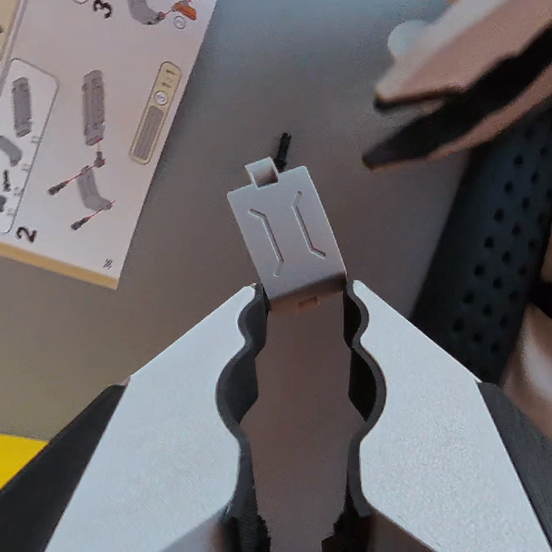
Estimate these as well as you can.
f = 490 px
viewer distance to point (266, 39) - 28.0 centimetres
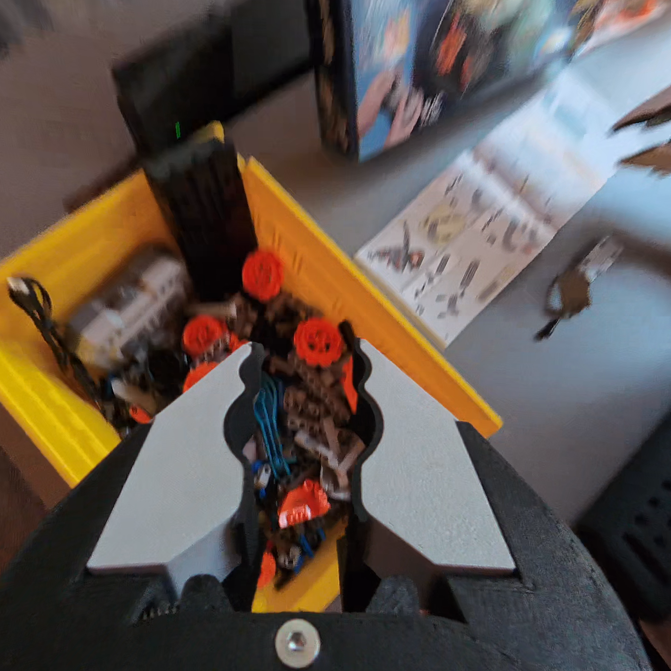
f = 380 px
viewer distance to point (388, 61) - 34.4 centimetres
